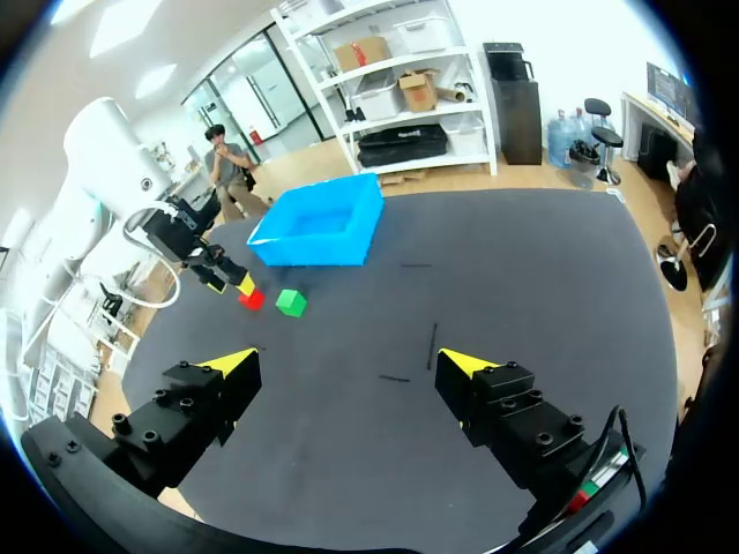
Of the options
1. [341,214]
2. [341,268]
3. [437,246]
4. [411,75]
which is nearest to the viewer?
[437,246]

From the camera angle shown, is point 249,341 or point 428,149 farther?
point 428,149

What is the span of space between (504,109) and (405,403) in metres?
1.866

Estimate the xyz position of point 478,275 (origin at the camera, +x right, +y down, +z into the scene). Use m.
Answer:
(0.161, 0.009, 0.294)

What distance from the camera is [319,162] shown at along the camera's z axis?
2.800 meters

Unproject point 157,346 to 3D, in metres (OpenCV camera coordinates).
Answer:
(-0.525, 0.207, 0.463)

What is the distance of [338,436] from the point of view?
0.736 feet

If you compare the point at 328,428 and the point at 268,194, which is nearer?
the point at 328,428

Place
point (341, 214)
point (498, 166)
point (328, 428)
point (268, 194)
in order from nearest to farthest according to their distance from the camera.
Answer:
1. point (328, 428)
2. point (341, 214)
3. point (498, 166)
4. point (268, 194)

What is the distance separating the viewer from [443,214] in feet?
1.287

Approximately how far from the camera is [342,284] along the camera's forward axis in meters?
0.375

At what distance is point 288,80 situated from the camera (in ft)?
9.068

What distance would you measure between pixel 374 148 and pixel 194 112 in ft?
13.267

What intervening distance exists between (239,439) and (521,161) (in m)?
2.151

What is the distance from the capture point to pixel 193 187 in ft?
11.809

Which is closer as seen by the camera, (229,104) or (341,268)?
(341,268)

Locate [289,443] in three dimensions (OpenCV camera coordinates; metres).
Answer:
(-0.081, 0.212, 0.232)

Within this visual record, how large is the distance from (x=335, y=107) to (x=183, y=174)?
10.524ft

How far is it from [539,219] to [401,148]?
1613 millimetres

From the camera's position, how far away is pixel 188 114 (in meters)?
3.192

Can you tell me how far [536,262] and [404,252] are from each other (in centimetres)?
19.9

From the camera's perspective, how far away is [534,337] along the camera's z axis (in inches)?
8.30

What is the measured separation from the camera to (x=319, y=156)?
116.50 inches
